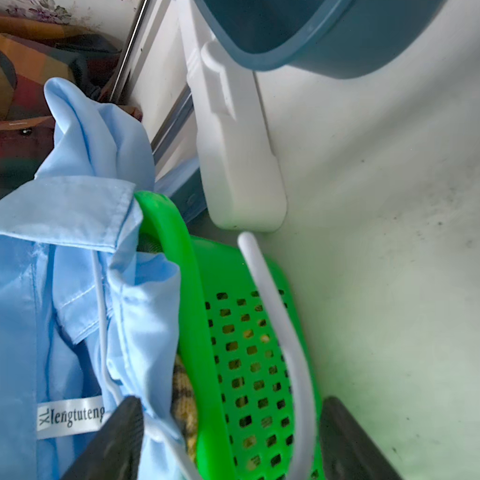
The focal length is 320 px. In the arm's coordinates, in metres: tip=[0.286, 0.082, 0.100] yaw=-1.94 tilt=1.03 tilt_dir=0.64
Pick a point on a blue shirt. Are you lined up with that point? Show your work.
Blue shirt: pixel (8, 296)
Spot straight below the gripper: (395, 351)
Error right in the picture: about -0.197 m
Error up in the picture: about 0.010 m
Picture right, in the arm's axes = (cos(yaw), sin(yaw)) = (cos(-1.94), sin(-1.94)) = (-0.361, -0.933)
Picture up, in the arm's axes = (-sin(yaw), cos(yaw)) = (0.933, -0.361)
Move = error right * picture right + error up * picture up = -0.197 * (-0.361, -0.933) + 0.010 * (0.933, -0.361) = (0.080, 0.180) m
New position = tip + move = (0.286, 0.082) + (0.080, 0.180) = (0.366, 0.262) m
Length of the move = sqrt(0.080^2 + 0.180^2) = 0.197 m
Lined up (within 0.02 m)? 0.197 >= 0.02, so no
